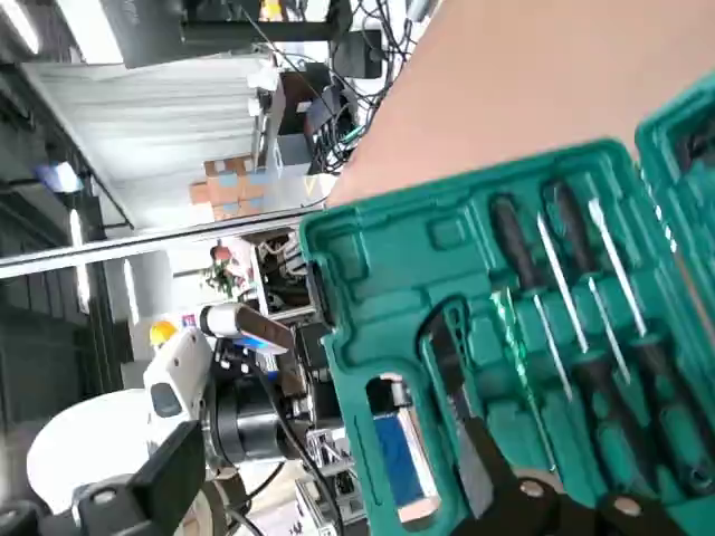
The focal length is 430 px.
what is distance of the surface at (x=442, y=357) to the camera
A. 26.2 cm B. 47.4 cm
A
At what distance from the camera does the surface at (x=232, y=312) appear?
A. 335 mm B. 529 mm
A
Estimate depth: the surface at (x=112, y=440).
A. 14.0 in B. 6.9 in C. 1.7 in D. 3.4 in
A
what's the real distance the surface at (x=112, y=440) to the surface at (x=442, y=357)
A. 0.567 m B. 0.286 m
B
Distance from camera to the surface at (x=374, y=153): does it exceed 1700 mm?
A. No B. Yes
A
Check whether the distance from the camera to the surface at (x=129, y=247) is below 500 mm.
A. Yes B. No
B
